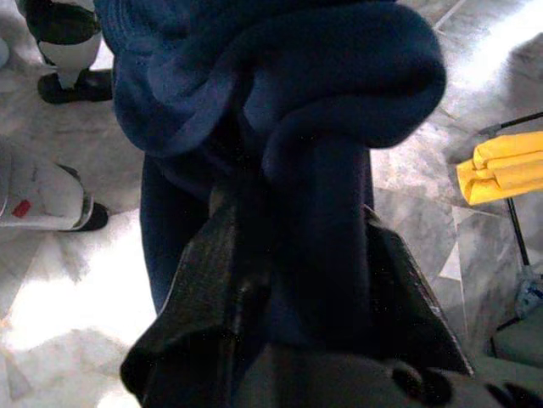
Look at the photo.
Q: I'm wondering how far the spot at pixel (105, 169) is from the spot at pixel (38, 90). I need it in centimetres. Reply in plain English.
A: Just about 22 centimetres.
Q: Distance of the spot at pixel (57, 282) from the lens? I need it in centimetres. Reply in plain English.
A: I'd say 68 centimetres.
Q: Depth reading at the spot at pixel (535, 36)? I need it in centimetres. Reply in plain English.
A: The depth is 106 centimetres.
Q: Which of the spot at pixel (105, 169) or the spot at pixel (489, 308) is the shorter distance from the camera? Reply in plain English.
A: The spot at pixel (105, 169), by the look of it.
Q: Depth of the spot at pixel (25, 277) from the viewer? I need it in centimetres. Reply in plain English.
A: 67 centimetres.
